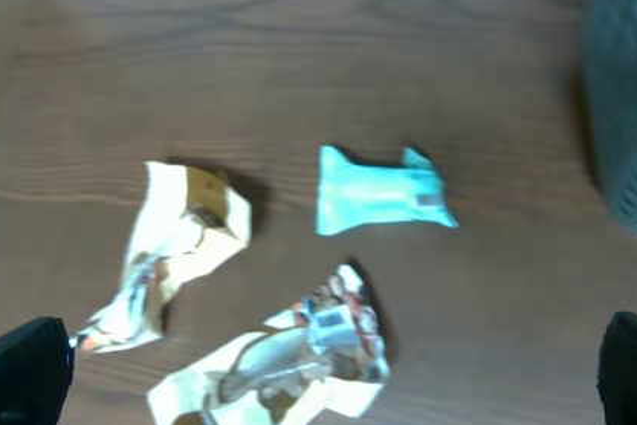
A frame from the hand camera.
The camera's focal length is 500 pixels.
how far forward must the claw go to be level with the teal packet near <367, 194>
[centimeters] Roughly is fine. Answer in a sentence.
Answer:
Ignoring sideways offset, the teal packet near <367, 194> is ahead of the fingertips along the gripper's axis by 32 cm.
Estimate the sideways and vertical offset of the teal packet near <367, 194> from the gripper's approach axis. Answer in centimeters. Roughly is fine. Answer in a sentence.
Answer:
The alignment correction needed for the teal packet near <367, 194> in the gripper's own frame is 6 cm to the right and 14 cm down.
